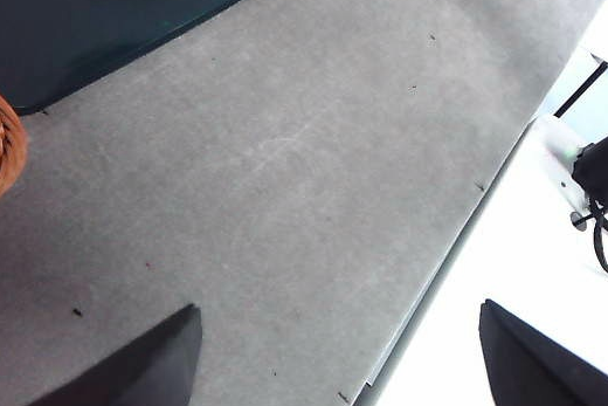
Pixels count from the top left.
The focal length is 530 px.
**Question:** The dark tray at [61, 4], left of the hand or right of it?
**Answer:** left

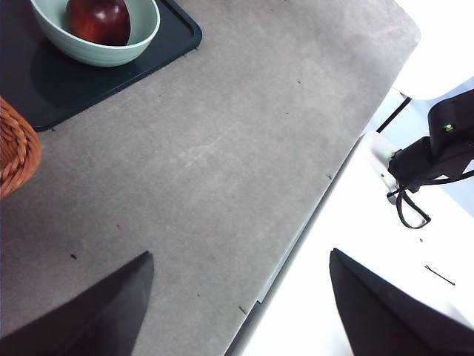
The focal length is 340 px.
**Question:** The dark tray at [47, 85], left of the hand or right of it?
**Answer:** left

